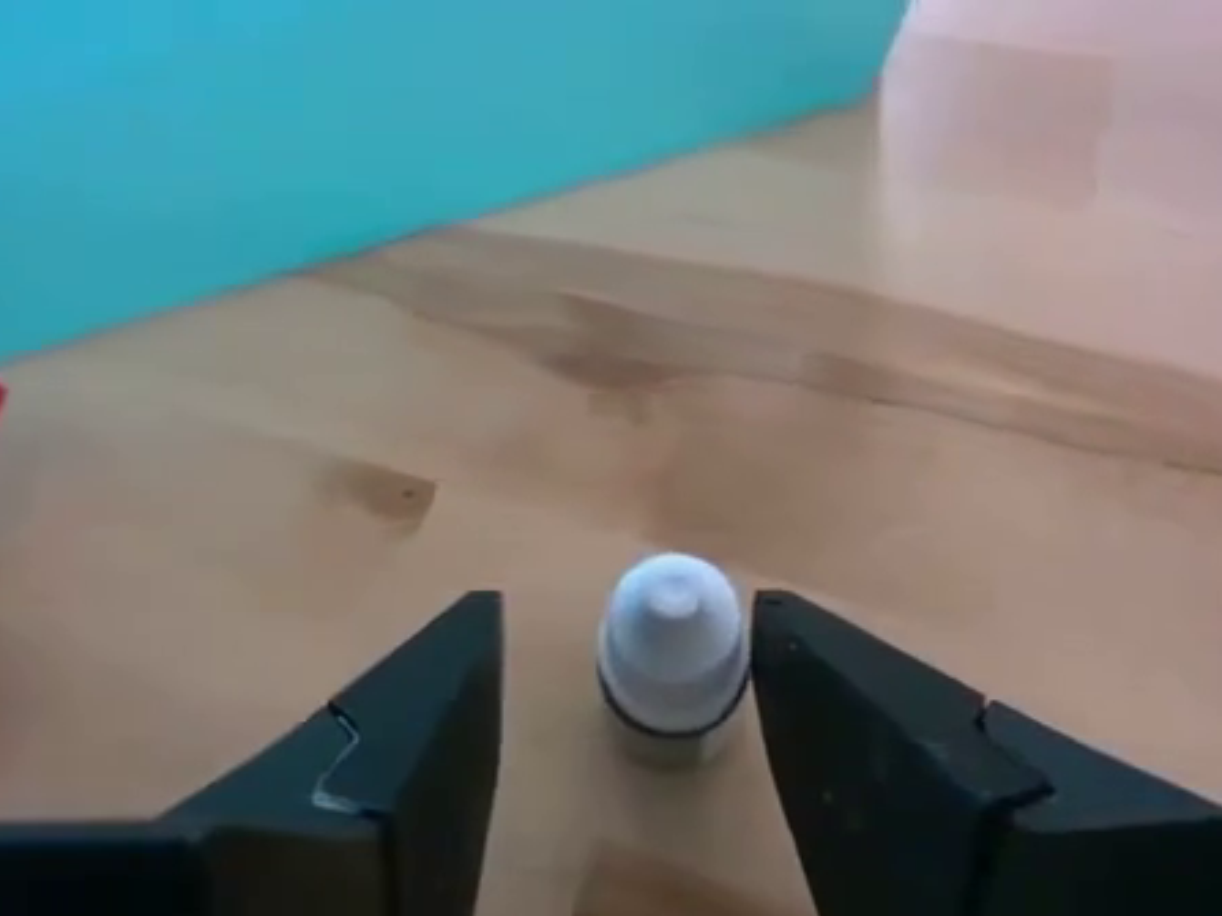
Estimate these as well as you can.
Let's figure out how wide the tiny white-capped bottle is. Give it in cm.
1.9 centimeters
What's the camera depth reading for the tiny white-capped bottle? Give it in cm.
10.7 centimeters
